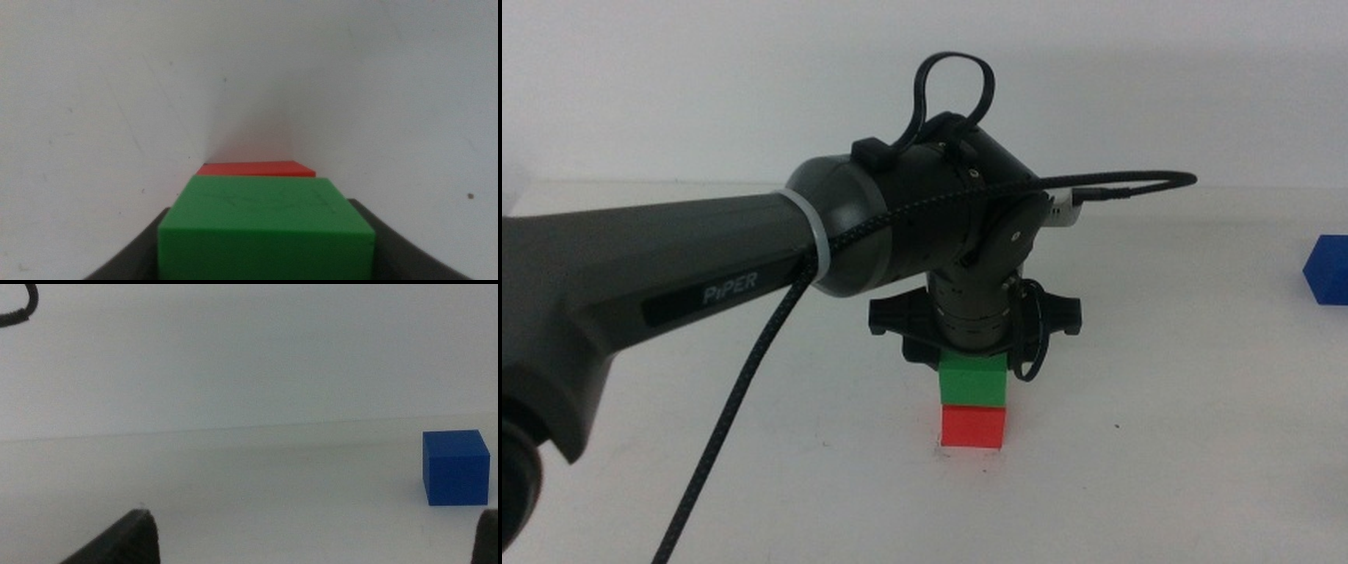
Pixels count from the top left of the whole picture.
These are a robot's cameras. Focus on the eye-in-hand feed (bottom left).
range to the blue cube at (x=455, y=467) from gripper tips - 14.0 inches.
